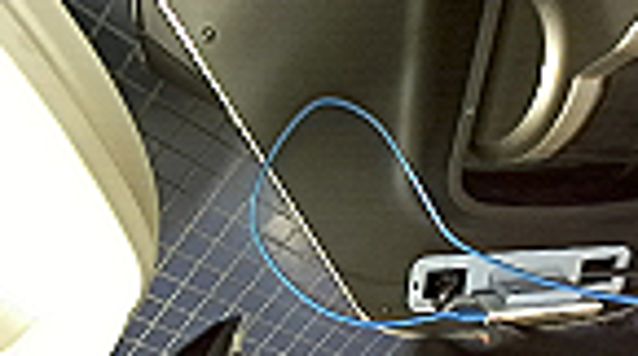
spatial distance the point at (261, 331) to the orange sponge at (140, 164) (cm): Not found.
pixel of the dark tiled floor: (209, 217)
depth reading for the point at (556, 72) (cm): 22.9
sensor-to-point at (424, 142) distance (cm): 31.0
